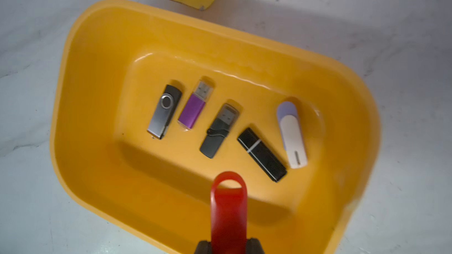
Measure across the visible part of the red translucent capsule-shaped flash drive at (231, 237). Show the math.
Real size ~ 1.6 cm
Edge pixels: (211, 237), (246, 237)
Apparent size = 246 - 211 = 35 px
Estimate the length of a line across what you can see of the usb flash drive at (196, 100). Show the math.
Real size ~ 4.8 cm
Edge pixels: (183, 125), (207, 83)
Apparent size = sqrt((207 - 183)**2 + (125 - 83)**2) = 48 px
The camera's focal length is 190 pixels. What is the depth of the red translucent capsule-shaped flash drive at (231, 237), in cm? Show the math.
Distance = focal length * real size / apparent size = 190 * 1.6 / 35 = 8.7 cm
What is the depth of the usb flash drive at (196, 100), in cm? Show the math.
Distance = focal length * real size / apparent size = 190 * 4.8 / 48 = 19.0 cm
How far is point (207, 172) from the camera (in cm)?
20.7
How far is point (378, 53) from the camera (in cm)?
16.5
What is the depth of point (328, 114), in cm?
16.8
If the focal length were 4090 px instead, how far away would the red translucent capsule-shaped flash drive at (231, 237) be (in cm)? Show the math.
Distance = focal length * real size / apparent size = 4090 * 1.6 / 35 = 187.0 cm
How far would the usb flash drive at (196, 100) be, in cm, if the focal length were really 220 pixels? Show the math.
Distance = focal length * real size / apparent size = 220 * 4.8 / 48 = 22.0 cm
